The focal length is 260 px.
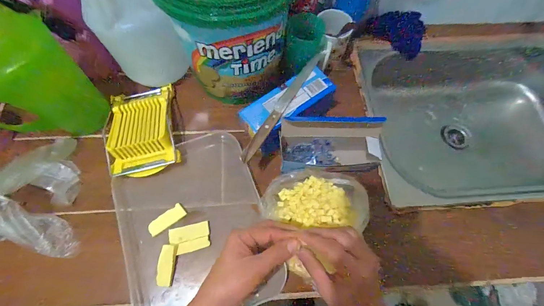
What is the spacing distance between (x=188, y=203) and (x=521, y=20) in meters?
0.849

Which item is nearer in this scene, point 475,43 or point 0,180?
point 0,180

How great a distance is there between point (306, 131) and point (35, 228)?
0.486 meters

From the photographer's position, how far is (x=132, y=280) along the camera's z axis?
40.6 cm

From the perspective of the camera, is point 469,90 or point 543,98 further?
point 543,98

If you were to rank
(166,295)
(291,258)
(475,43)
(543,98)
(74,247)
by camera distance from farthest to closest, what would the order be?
1. (543,98)
2. (475,43)
3. (74,247)
4. (166,295)
5. (291,258)

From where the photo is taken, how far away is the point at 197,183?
1.635ft

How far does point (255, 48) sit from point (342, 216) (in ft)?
1.024

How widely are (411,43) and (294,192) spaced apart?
524 millimetres

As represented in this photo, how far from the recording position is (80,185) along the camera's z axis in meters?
0.482

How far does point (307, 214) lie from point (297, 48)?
0.308 meters

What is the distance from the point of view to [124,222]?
44.7 cm

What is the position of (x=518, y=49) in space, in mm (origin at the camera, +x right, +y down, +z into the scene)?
(595, -249, 617)

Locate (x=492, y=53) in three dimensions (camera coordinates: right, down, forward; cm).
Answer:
(55.7, -25.0, 64.5)

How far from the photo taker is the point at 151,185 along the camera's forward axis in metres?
0.484

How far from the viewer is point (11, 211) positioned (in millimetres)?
404

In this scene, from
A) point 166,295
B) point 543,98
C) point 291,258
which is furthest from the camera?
point 543,98

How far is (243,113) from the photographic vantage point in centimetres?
45.4

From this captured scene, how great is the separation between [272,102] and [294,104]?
0.128 feet

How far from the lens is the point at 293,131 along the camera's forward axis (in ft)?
1.532

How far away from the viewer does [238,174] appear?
0.495 meters

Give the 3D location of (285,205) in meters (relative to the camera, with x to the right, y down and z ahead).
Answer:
(0.023, 0.091, 0.437)
